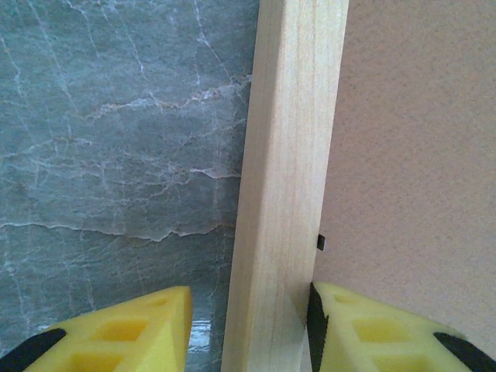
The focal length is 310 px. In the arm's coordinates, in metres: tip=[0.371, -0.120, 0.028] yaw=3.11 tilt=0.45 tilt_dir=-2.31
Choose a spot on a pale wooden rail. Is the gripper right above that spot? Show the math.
Pale wooden rail: pixel (298, 49)
Where the gripper would land: (248, 299)
Offset right in the image ~ 0.017 m
Offset up in the image ~ 0.075 m
Image right, in the arm's axes = (cos(yaw), sin(yaw)) = (cos(3.11), sin(3.11)) = (-1.000, 0.032)
Image up, in the arm's axes = (-sin(yaw), cos(yaw)) = (-0.032, -1.000)
Move = offset right * image right + offset up * image up = 0.017 * (-1.000, 0.032) + 0.075 * (-0.032, -1.000) = (-0.019, -0.074) m
Target = tip + move = (0.371, -0.120) + (-0.019, -0.074) = (0.352, -0.194) m
Length of the move = sqrt((-0.019)**2 + (-0.074)**2) = 0.076 m
Lined up (within 0.02 m)? 0.076 >= 0.02, so no
